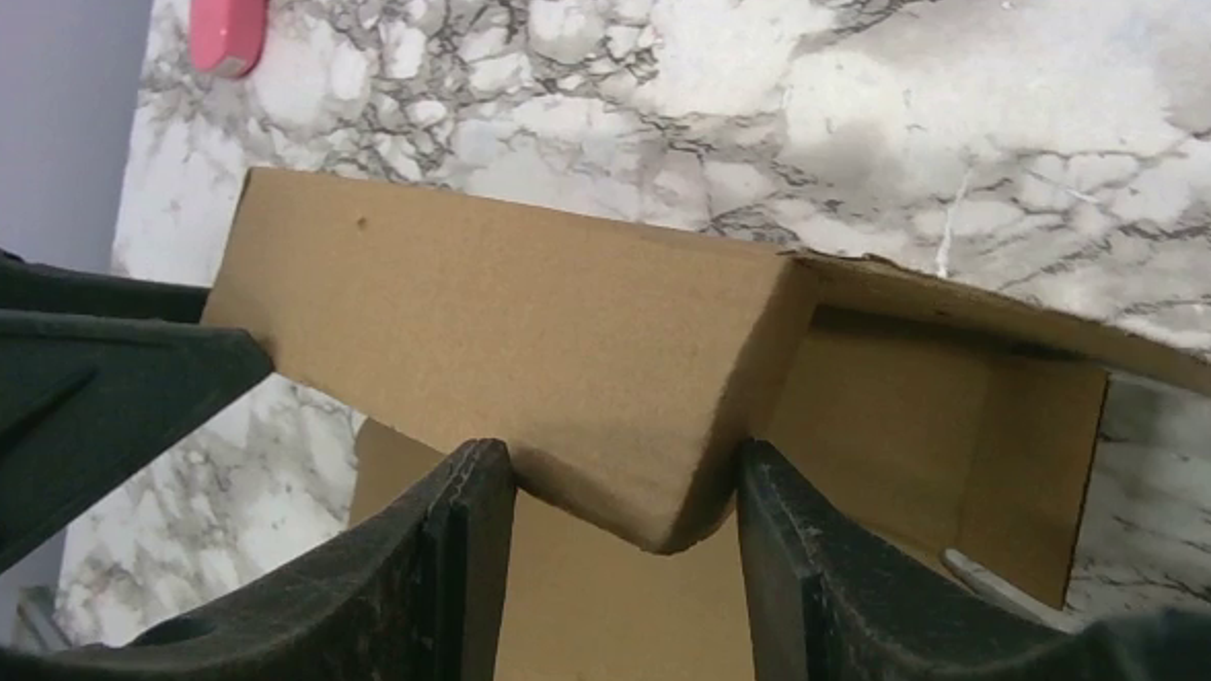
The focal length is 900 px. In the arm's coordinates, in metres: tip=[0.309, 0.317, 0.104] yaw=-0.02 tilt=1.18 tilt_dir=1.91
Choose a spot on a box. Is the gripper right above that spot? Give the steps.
Box: pixel (619, 344)
Going straight down, the gripper lands at: (621, 458)
Error right in the picture ~ 0.006 m
Error up in the picture ~ 0.018 m
Picture right, in the arm's axes = (cos(yaw), sin(yaw)) = (cos(-0.02), sin(-0.02)) = (1.000, -0.020)
Picture up, in the arm's axes = (-sin(yaw), cos(yaw)) = (0.020, 1.000)
Move = error right * picture right + error up * picture up = 0.006 * (1.000, -0.020) + 0.018 * (0.020, 1.000) = (0.006, 0.018) m
Target = tip + move = (0.309, 0.317) + (0.006, 0.018) = (0.315, 0.335) m
Length of the move = sqrt(0.006**2 + 0.018**2) = 0.019 m
Lined up (within 0.02 m)? 0.019 < 0.02, so yes
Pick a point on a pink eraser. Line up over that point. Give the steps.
Pink eraser: pixel (227, 11)
Going straight down, the gripper lands at: (621, 458)
Error right in the picture ~ -0.310 m
Error up in the picture ~ 0.226 m
Picture right, in the arm's axes = (cos(yaw), sin(yaw)) = (cos(-0.02), sin(-0.02)) = (1.000, -0.020)
Picture up, in the arm's axes = (-sin(yaw), cos(yaw)) = (0.020, 1.000)
Move = error right * picture right + error up * picture up = -0.310 * (1.000, -0.020) + 0.226 * (0.020, 1.000) = (-0.305, 0.232) m
Target = tip + move = (0.309, 0.317) + (-0.305, 0.232) = (0.004, 0.549) m
Length of the move = sqrt((-0.305)**2 + 0.232**2) = 0.383 m
Lined up before the move (within 0.02 m)? 0.383 >= 0.02, so no
